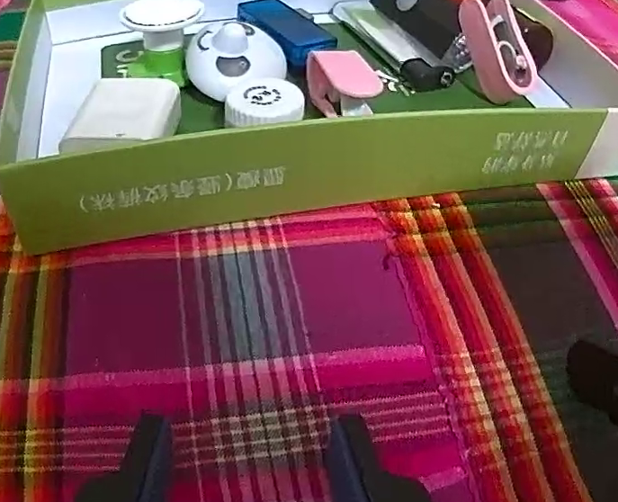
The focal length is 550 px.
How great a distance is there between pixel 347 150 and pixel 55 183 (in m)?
0.082

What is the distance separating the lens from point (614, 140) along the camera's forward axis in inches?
7.53

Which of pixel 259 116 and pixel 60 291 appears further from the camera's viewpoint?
pixel 259 116

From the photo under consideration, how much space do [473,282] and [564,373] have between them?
3.9 cm

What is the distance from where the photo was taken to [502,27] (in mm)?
221

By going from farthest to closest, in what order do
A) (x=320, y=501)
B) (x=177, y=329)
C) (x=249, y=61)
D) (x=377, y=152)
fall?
1. (x=249, y=61)
2. (x=377, y=152)
3. (x=177, y=329)
4. (x=320, y=501)

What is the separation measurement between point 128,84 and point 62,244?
0.212 ft

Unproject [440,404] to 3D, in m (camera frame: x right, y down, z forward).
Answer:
(0.034, 0.038, 0.135)

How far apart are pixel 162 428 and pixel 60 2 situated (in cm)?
21.4

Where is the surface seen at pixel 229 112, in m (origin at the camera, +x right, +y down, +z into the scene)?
(-0.026, -0.047, 0.180)

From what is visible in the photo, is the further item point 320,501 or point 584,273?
point 584,273

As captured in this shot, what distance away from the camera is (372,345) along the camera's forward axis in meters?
0.146

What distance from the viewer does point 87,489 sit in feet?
0.273

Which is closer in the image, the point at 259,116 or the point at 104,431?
the point at 104,431

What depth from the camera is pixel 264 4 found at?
242mm

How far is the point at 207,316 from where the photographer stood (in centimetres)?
14.6

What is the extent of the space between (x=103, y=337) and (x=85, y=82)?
0.131 m

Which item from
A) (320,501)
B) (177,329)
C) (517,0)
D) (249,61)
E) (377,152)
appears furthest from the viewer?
(517,0)

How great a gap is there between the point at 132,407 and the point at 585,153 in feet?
0.589

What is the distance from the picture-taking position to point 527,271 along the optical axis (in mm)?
169

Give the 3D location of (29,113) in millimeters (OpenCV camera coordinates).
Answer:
(-98, -51, 176)

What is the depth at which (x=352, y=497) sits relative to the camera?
0.303ft

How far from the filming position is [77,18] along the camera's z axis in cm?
23.3
